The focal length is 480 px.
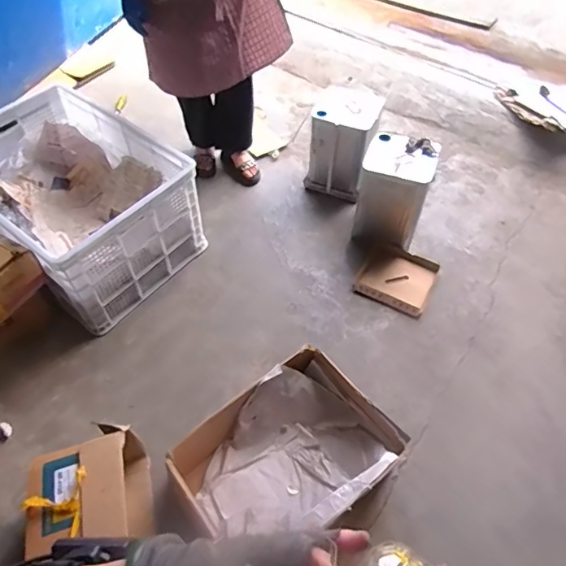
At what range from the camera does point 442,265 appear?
71.69 inches

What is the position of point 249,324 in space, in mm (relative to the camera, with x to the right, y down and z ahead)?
(-116, 142, 1671)

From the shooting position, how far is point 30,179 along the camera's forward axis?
6.078 ft

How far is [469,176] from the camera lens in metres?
2.145

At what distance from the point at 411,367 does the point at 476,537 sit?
512 millimetres

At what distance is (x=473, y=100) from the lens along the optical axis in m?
2.425

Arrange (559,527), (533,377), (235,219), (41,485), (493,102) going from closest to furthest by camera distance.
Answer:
1. (41,485)
2. (559,527)
3. (533,377)
4. (235,219)
5. (493,102)

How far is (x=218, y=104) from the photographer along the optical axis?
1.876m

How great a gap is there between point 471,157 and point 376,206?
73.8cm

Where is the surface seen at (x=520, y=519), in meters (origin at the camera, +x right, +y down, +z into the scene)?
(0.649, 0.644, 1.322)

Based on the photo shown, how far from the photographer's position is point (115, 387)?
1582 mm

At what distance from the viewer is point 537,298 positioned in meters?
1.749

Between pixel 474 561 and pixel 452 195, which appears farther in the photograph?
pixel 452 195

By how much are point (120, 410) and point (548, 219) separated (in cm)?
177.8

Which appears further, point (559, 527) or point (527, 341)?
point (527, 341)

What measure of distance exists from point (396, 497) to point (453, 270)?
0.844 meters

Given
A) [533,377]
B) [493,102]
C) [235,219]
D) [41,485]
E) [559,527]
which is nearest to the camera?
[41,485]

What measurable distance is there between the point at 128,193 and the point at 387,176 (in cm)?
93.9

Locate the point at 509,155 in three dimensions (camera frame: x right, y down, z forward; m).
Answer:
(1.034, -0.581, 2.212)

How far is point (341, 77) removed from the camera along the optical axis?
2.534 meters

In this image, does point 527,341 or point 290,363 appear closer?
point 290,363

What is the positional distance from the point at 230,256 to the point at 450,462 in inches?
40.90

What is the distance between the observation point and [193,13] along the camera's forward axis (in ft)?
5.108
